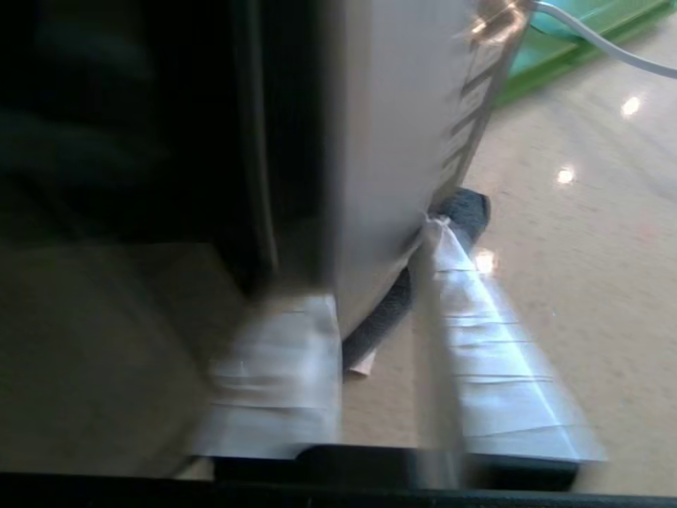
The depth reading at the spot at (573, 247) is 12 inches.
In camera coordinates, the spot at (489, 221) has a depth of 12 inches.
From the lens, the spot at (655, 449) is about 9 inches away.
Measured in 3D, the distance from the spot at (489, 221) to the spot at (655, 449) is 6 inches.
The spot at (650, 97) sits 15 inches from the camera.
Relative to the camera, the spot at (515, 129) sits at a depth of 14 inches.
